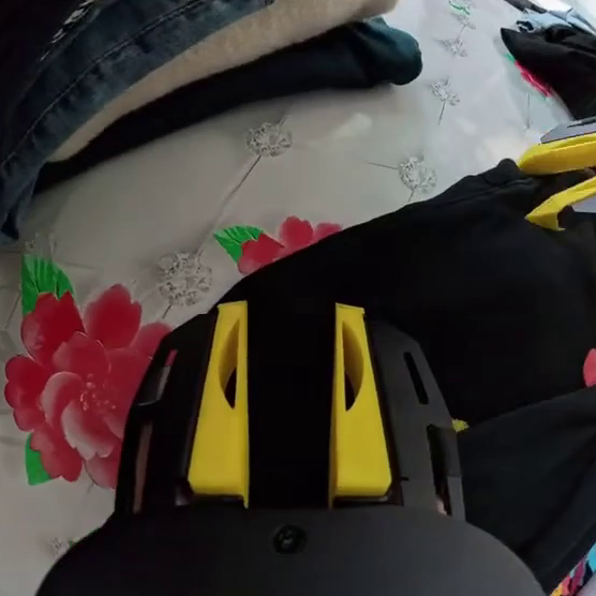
- Which is nearest the camera out of the point at (406, 198) and the point at (348, 555)?
- the point at (348, 555)
- What depth does the camera see the point at (309, 563) at?
- around 1.6 in
- Along the viewing direction, how far away is the point at (70, 193)?
- around 8.4 in
- Give the depth of the point at (62, 219) relative to the camera.
- around 8.2 in
- The point at (309, 563) and the point at (406, 198): distance?
- around 10.6 in
- Along the viewing direction, how far away is the point at (246, 234)?
- around 8.9 in
- Quick check: how far is the point at (70, 193) from the point at (239, 234)?
- around 6.4 in
